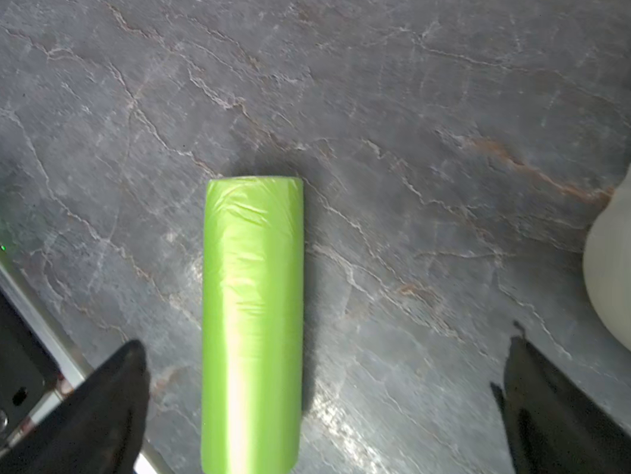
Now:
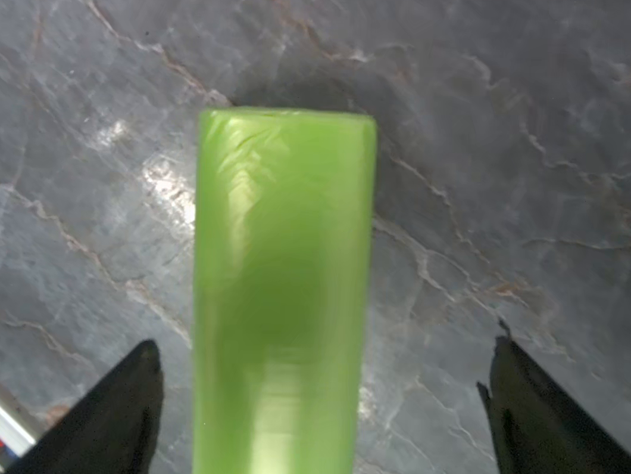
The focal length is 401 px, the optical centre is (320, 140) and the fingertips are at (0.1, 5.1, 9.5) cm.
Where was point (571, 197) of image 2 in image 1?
[442, 223]
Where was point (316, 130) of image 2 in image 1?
[266, 186]
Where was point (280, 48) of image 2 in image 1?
[255, 147]
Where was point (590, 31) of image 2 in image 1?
[437, 118]
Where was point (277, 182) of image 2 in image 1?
[243, 217]
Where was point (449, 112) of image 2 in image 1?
[357, 175]
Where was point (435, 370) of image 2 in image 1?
[366, 351]
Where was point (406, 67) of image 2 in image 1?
[328, 150]
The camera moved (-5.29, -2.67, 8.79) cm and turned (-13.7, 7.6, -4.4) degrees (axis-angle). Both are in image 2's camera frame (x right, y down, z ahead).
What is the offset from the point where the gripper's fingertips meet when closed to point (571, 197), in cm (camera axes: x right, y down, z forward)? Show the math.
In image 1: (442, 223)
Lens distortion: small
With the camera's turn undone = (442, 223) rotated by (13.7, -7.6, 4.4) degrees = (381, 132)
Disparity in x = 381 - 571 = -190 px
Pixels from centre = 381 - 320 = 61 px
Depth = (focal length * move right - pixels from centre * move ahead) / disparity = (401 * (-5.29) - 61 * 8.79) / (-190) = (-2121.29 - 536.19) / (-190) = -2657.48 / (-190) = 14.0 cm
Right of the camera ~ 8.8 cm
Down from the camera ~ 1.8 cm
Offset = (right, down, depth) - fingertips = (8.8, 1.8, 14.0) - (0.1, 5.1, 9.5) = (8.7, -3.3, 4.5) cm
Would the fingertips close on that exact spot? no
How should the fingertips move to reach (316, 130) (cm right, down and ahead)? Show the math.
In image 1: (266, 186)
Lens distortion: small
With the camera's turn undone = (266, 186) rotated by (13.7, -7.6, 4.4) degrees = (210, 83)
Disparity in x = 210 - 316 = -106 px
Pixels from centre = 210 - 320 = -110 px
Depth = (focal length * move right - pixels from centre * move ahead) / disparity = (401 * (-5.29) - (-110) * 8.79) / (-106) = (-2121.29 - (-966.9)) / (-106) = -1154.39 / (-106) = 10.9 cm
Right of the camera = (x - centre x) * depth / focal length = (316 - 320) * 10.9 / 401 = -0.1 cm
Down from the camera = (y - centre y) * depth / focal length = (130 - 140) * 10.9 / 401 = -0.3 cm
Offset = (right, down, depth) - fingertips = (-0.1, -0.3, 10.9) - (0.1, 5.1, 9.5) = (-0.2, -5.4, 1.4) cm
Would the fingertips close on that exact spot? no
